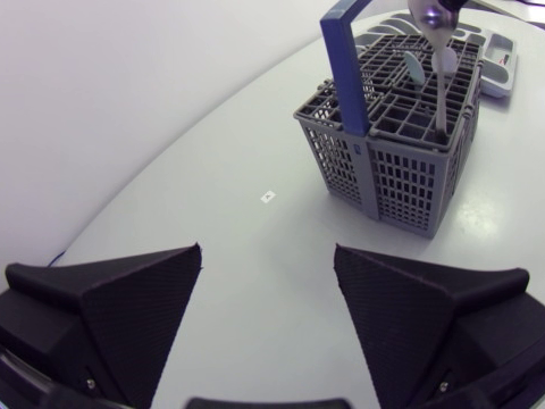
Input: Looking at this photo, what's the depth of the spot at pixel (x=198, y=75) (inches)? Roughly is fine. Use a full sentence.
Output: The estimated depth of the spot at pixel (x=198, y=75) from the camera is 22 inches.
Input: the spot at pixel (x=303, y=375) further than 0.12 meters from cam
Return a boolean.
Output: True
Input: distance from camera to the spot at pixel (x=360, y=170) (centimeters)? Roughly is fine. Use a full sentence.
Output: The depth of the spot at pixel (x=360, y=170) is 21 centimeters.
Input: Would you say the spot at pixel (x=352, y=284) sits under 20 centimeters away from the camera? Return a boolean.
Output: True
